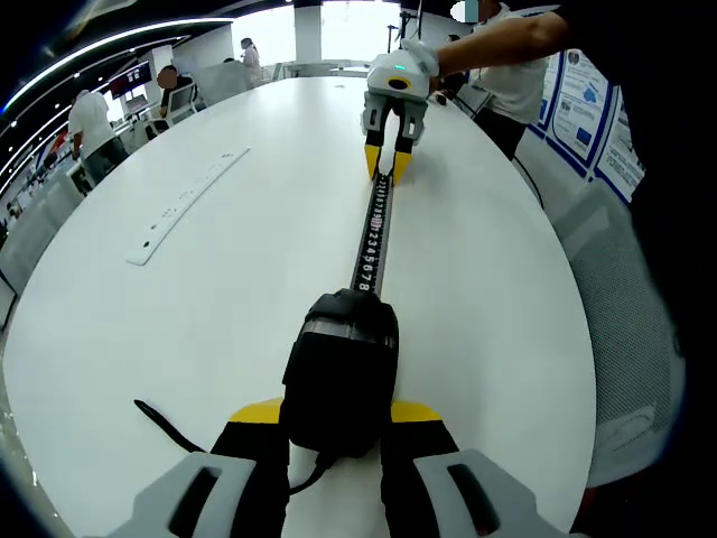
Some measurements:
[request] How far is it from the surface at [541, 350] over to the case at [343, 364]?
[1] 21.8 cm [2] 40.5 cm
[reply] 1
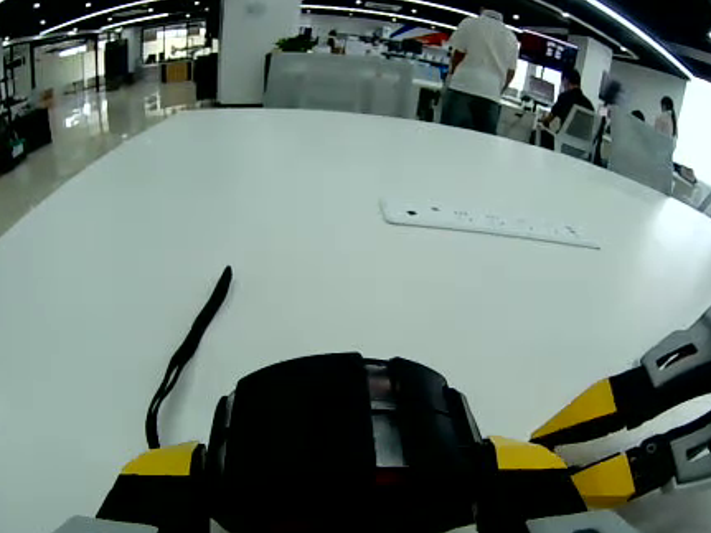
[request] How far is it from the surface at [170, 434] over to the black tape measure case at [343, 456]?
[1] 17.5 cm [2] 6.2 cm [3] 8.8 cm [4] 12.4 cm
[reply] 4
